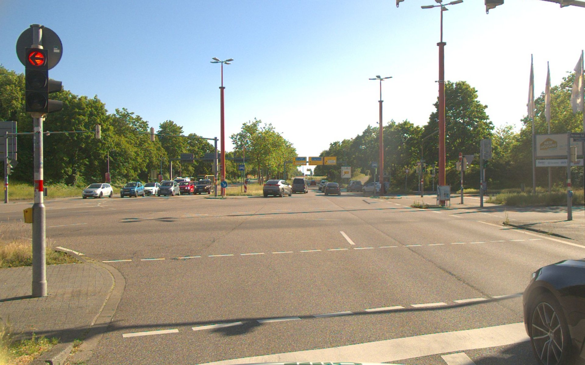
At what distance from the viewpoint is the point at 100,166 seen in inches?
2851

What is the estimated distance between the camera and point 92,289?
7.09 m

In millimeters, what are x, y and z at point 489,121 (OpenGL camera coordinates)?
(25874, 7486, -66083)

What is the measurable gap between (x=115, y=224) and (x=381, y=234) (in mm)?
9179

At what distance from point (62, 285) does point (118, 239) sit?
18.5ft

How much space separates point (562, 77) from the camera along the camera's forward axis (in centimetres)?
3873

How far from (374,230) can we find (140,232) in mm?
7228

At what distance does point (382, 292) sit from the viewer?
23.1ft

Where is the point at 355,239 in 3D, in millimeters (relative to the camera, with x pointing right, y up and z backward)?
(1577, -1565, -13395)

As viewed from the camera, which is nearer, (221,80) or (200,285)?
(200,285)

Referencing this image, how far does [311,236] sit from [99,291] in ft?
25.2

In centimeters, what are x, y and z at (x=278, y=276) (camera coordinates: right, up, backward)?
(-31, -154, -823)

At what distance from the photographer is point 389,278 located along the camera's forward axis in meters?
8.06

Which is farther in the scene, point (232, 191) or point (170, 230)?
point (232, 191)

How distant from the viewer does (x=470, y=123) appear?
208 ft

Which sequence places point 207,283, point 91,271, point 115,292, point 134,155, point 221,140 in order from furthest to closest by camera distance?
point 134,155 > point 221,140 > point 91,271 > point 207,283 > point 115,292

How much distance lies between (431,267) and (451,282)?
1389 millimetres

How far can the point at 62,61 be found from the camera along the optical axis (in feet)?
22.2

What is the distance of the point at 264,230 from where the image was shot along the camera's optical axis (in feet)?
50.9

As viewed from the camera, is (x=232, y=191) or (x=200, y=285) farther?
(x=232, y=191)

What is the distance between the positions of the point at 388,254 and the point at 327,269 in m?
2.22

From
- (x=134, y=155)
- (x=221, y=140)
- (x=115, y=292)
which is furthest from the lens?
(x=134, y=155)

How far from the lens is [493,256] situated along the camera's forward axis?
1051 centimetres
